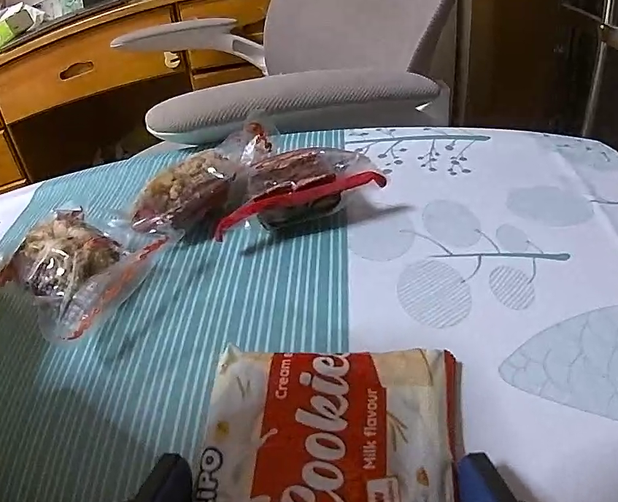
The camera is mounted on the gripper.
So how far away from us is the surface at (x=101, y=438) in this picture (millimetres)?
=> 133
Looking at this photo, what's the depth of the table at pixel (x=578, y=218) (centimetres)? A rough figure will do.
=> 20
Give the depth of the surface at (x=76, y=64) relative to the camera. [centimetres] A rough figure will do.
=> 82
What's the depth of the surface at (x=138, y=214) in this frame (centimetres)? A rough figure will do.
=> 20
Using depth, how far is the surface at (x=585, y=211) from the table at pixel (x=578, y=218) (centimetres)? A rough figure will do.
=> 1
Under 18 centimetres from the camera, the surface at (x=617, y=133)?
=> No.
